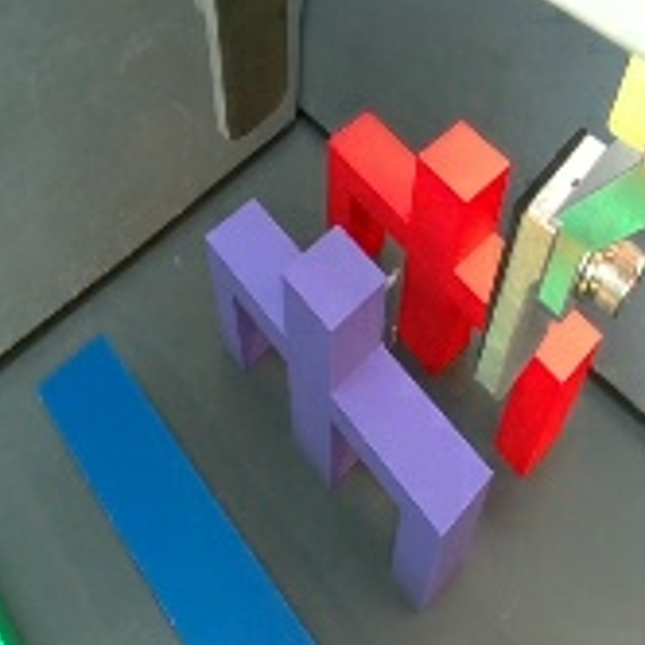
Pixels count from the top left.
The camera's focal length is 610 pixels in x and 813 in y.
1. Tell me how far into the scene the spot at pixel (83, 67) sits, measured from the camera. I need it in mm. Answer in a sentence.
The camera is separated from the spot at pixel (83, 67) by 354 mm.
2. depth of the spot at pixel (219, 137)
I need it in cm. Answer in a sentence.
The estimated depth of the spot at pixel (219, 137) from the camera is 40 cm.
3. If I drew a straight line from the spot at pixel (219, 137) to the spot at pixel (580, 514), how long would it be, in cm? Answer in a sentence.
The distance from the spot at pixel (219, 137) to the spot at pixel (580, 514) is 27 cm.
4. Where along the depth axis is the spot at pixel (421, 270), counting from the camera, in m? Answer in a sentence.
Relative to the camera, the spot at pixel (421, 270) sits at a depth of 0.31 m.
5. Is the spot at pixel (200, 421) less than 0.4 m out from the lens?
Yes
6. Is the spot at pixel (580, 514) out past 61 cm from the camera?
No
